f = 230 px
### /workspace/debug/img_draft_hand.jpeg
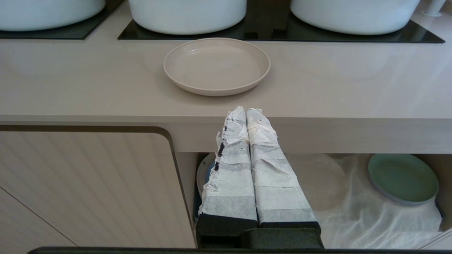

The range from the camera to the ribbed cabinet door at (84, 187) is 0.478 metres.
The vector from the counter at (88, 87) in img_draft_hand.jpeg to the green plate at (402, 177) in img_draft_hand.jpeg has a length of 0.900 metres.
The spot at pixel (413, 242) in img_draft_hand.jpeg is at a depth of 0.712 metres.
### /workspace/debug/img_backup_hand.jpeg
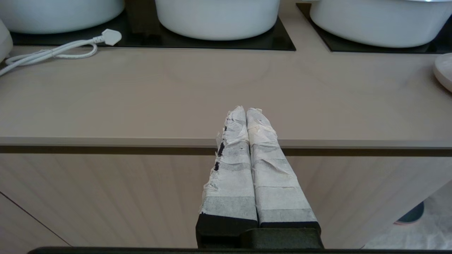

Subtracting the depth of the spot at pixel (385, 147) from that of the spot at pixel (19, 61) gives 0.088 metres.
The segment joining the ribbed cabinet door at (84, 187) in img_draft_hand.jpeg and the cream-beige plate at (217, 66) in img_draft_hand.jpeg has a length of 0.369 metres.
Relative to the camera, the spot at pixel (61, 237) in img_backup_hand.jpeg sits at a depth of 0.551 metres.
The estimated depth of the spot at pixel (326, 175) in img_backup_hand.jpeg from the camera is 0.383 metres.
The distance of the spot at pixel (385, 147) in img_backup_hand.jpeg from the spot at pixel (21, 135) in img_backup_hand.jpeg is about 0.527 metres.
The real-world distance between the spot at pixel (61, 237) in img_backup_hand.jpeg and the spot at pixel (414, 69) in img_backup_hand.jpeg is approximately 0.875 metres.
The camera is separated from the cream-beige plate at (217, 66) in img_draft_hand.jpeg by 0.451 metres.
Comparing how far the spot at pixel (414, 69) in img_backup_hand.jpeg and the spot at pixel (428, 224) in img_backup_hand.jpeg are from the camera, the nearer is the spot at pixel (414, 69) in img_backup_hand.jpeg.
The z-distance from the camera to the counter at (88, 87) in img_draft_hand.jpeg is 0.401 metres.
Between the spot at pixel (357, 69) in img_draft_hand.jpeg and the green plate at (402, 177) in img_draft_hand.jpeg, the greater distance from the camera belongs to the green plate at (402, 177) in img_draft_hand.jpeg.
